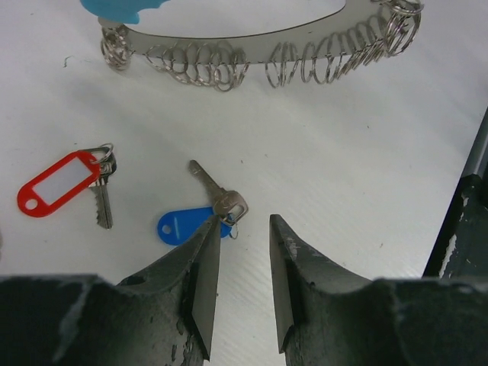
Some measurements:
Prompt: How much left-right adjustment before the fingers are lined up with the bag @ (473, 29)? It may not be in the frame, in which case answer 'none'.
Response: none

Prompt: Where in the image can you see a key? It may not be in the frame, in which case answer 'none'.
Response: (216, 194)

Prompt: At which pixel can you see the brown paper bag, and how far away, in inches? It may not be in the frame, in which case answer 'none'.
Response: none

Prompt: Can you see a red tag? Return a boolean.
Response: True

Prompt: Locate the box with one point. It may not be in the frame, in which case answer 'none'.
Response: none

